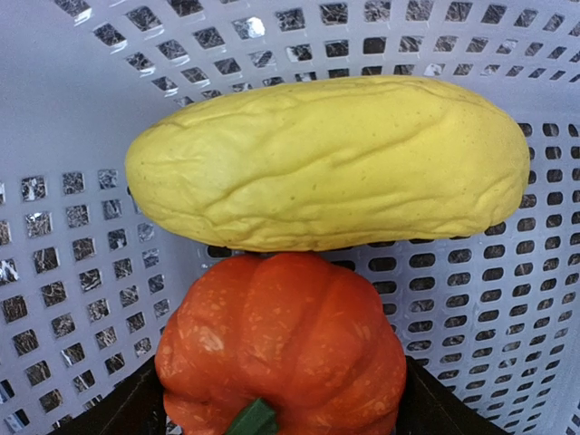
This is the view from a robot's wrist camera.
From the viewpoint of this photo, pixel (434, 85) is 6.1 centimeters away.
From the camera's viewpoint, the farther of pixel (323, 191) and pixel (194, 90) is pixel (194, 90).
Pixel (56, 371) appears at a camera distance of 6.8 centimeters.
